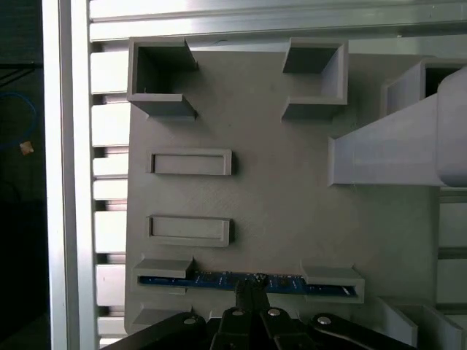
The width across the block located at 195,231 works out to 1.9 centimeters.
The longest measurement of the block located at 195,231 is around 5.5 centimeters.
